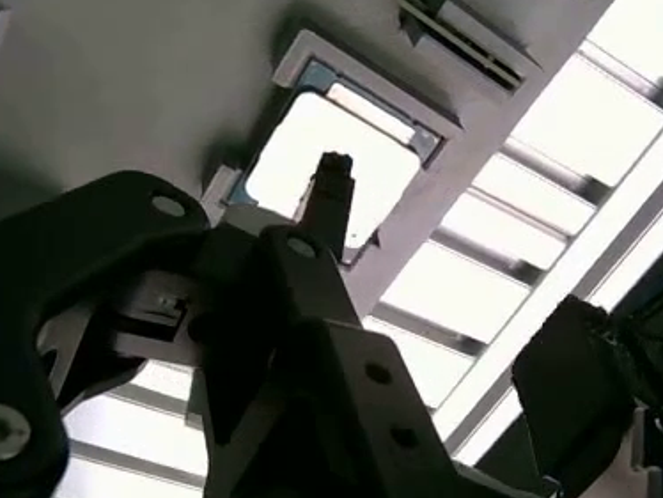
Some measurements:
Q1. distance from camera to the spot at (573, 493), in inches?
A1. about 4.7 in

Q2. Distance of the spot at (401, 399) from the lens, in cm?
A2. about 8.3 cm

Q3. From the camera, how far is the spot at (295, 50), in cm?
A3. about 20.0 cm

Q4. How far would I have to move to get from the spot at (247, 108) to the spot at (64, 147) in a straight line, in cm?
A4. about 5.7 cm

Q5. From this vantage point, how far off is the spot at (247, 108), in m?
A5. about 0.221 m

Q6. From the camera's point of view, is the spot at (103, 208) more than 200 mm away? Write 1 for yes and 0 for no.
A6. 0

